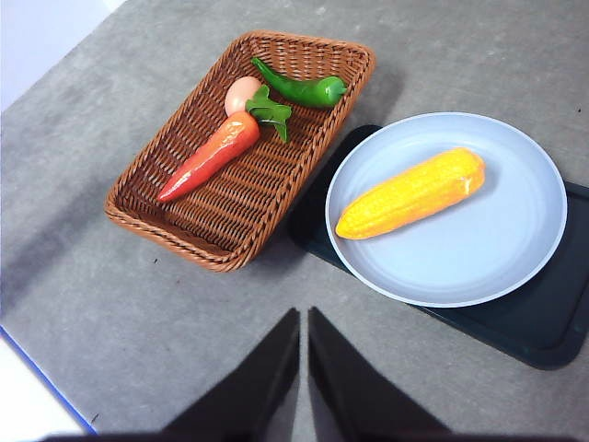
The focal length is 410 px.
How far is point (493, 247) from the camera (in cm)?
35.2
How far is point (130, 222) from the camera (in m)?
0.41
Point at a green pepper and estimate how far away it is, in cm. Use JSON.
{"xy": [304, 87], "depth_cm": 46.4}
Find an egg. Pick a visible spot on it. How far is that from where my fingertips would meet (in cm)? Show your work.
Where the fingertips would meet: at (305, 319), depth ≈ 12.3 cm
Egg: at (241, 92), depth ≈ 48.3 cm
Forward = object depth - fingertip depth = 48.3 - 12.3 = 36.0 cm
Right of the fingertips ≈ -7.1 cm
Down from the fingertips ≈ -17.8 cm
Straight-line distance = √(forward² + right² + down²) = √(36.0² + (-7.1)² + (-17.8)²) = 40.8 cm
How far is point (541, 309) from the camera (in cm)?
32.2
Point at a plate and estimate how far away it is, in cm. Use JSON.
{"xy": [496, 267], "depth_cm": 34.2}
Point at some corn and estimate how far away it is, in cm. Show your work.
Position in the image: (410, 193)
Edges: (336, 231), (483, 161)
Size in pixels = √((483 - 336)² + (231 - 161)²) = 163 px
Real size ≈ 13.8 cm
Depth = focal length · real size / size in pixels = 410 · 13.8 / 163 = 34.7 cm
